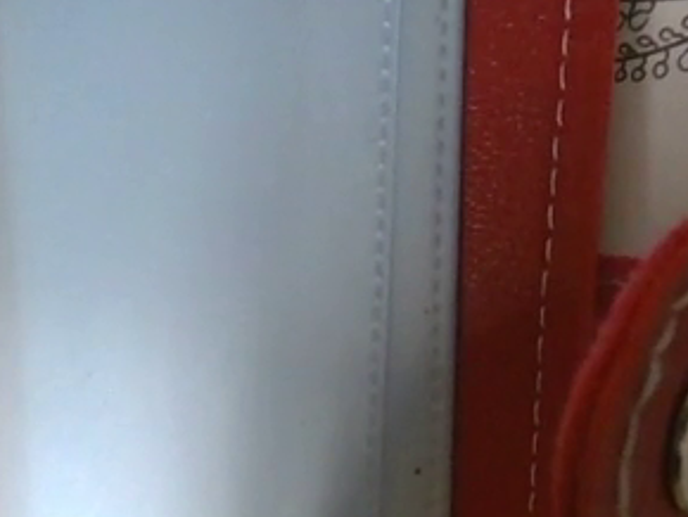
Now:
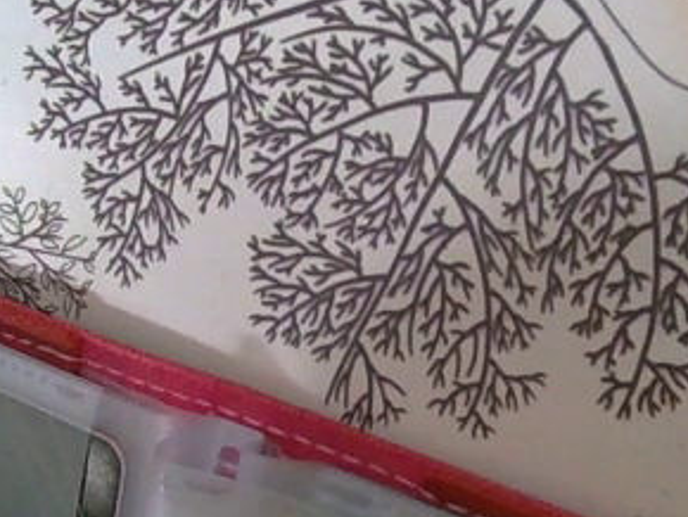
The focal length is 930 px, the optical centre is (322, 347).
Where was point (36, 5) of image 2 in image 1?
out of view
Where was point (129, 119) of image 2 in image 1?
out of view
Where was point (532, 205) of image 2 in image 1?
out of view
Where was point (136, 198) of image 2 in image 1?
out of view
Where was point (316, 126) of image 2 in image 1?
out of view
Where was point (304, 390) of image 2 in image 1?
out of view
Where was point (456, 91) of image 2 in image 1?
out of view
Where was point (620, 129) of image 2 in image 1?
out of view
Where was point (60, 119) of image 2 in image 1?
out of view
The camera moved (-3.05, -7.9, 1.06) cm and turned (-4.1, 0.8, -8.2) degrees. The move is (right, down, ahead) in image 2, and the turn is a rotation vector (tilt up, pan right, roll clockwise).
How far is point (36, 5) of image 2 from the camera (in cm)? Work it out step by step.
In image 1: out of view, so can't triangulate
Estimated depth ≈ 10.6 cm
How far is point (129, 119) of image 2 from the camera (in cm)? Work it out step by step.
In image 1: out of view, so can't triangulate
Estimated depth ≈ 10.2 cm
